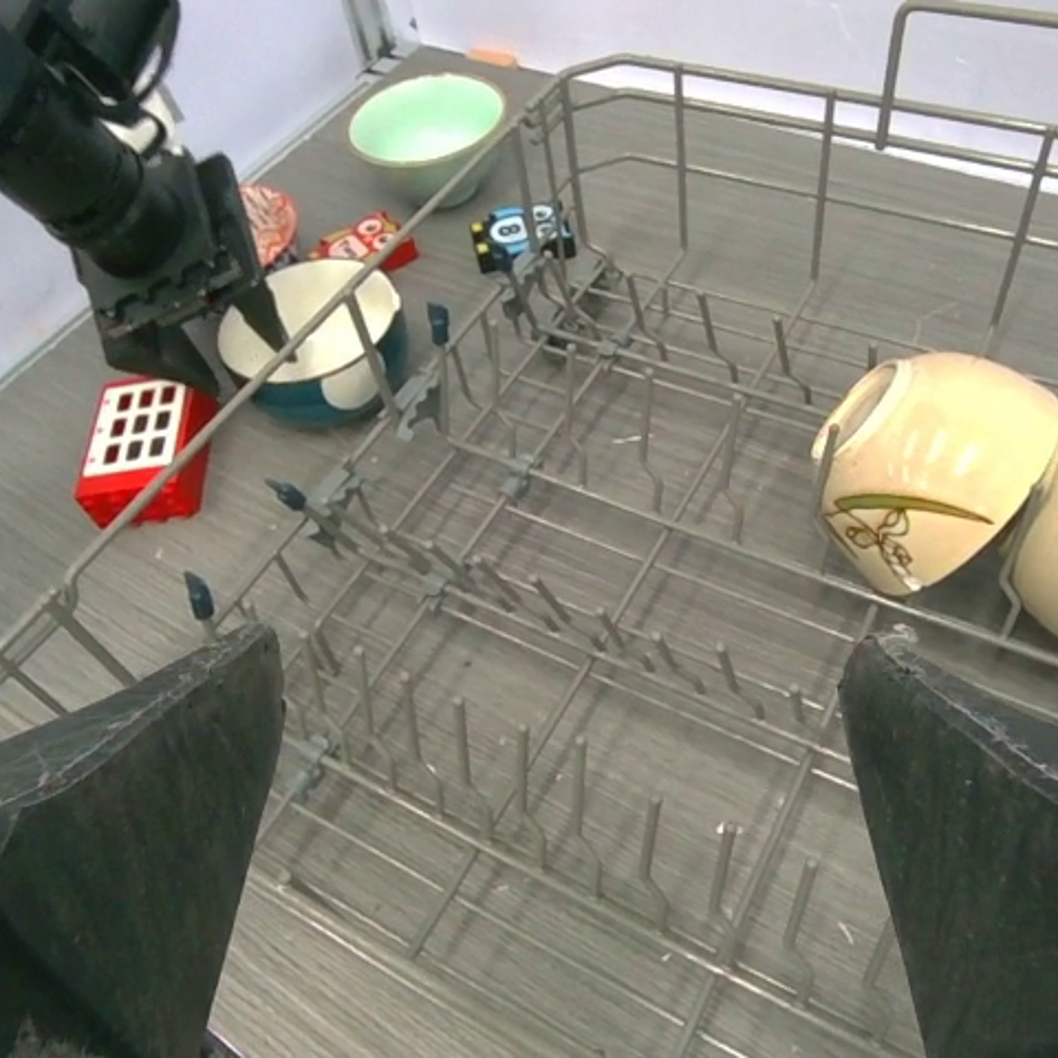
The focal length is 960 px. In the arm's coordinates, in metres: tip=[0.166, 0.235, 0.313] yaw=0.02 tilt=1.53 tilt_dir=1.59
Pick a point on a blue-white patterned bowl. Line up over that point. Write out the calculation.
Blue-white patterned bowl: pixel (320, 391)
Going straight down, the gripper lands at: (673, 1033)
Offset right in the picture ~ -0.181 m
Offset up in the picture ~ 0.336 m
Picture right, in the arm's axes = (cos(yaw), sin(yaw)) = (cos(0.02), sin(0.02)) = (1.000, 0.020)
Picture up, in the arm's axes = (-sin(yaw), cos(yaw)) = (-0.020, 1.000)
Move = offset right * picture right + offset up * picture up = -0.181 * (1.000, 0.020) + 0.336 * (-0.020, 1.000) = (-0.188, 0.332) m
Target = tip + move = (0.166, 0.235) + (-0.188, 0.332) = (-0.022, 0.567) m
Distance to move = sqrt((-0.188)**2 + 0.332**2) = 0.382 m
Lined up before moving (within 0.02 m)? 0.382 >= 0.02, so no
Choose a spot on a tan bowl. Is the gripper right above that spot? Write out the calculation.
Tan bowl: pixel (944, 419)
Going straight down, the gripper lands at: (673, 1033)
Offset right in the picture ~ 0.133 m
Offset up in the picture ~ 0.201 m
Picture right, in the arm's axes = (cos(yaw), sin(yaw)) = (cos(0.02), sin(0.02)) = (1.000, 0.020)
Picture up, in the arm's axes = (-sin(yaw), cos(yaw)) = (-0.020, 1.000)
Move = offset right * picture right + offset up * picture up = 0.133 * (1.000, 0.020) + 0.201 * (-0.020, 1.000) = (0.129, 0.204) m
Target = tip + move = (0.166, 0.235) + (0.129, 0.204) = (0.295, 0.439) m
Distance to move = sqrt(0.129**2 + 0.204**2) = 0.241 m
Lined up (within 0.02 m)? 0.241 >= 0.02, so no
